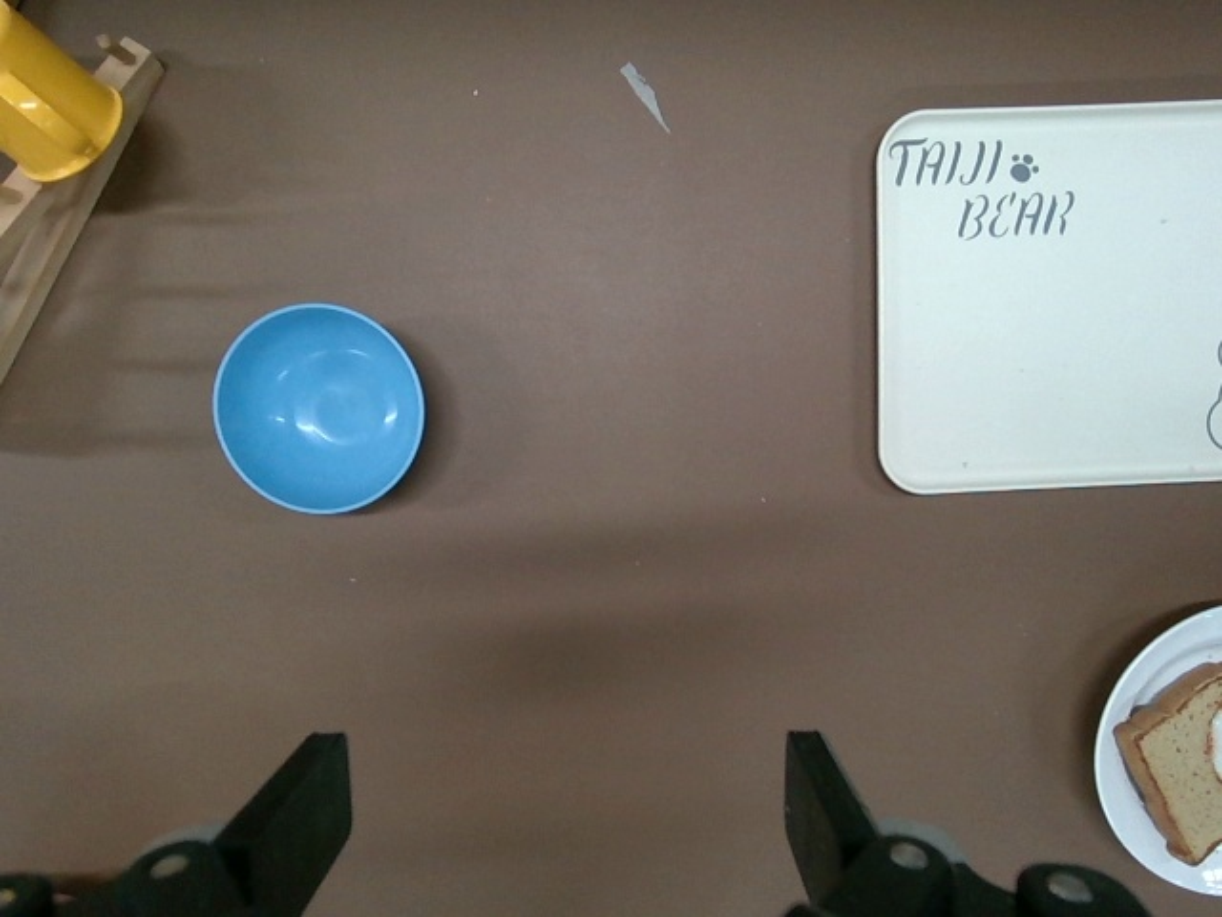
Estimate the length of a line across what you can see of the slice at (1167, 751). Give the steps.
Physical size: about 11.8 cm
Endpoints: (1167, 686), (1167, 849)
Size in the image = 849 - 686 = 163 px
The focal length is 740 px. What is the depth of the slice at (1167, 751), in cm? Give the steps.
Depth = focal length * physical size / size in the image = 740 * 11.8 / 163 = 53.6 cm
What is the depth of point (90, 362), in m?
0.51
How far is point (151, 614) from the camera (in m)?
0.53
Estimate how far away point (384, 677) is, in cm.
54.0
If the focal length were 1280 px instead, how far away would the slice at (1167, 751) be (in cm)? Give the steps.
Depth = focal length * physical size / size in the image = 1280 * 11.8 / 163 = 92.7 cm
